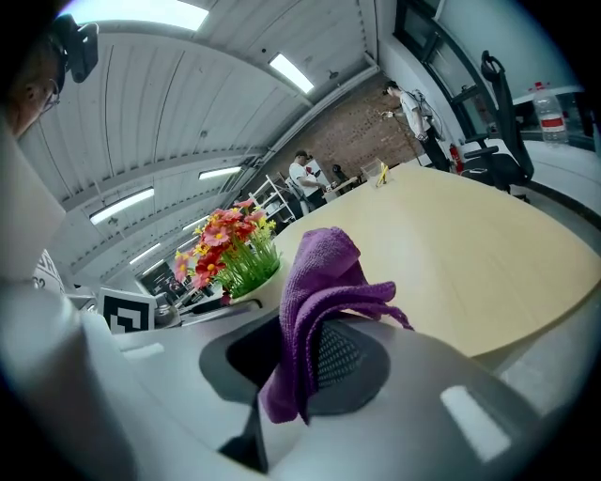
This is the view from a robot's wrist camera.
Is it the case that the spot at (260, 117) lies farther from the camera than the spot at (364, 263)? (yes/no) yes
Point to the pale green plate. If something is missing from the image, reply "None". None
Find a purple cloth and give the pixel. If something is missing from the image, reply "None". (323, 277)
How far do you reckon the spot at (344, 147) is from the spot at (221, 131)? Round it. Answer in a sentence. Measured point to point, the spot at (344, 147) and the spot at (221, 131) are 2.8 m apart.
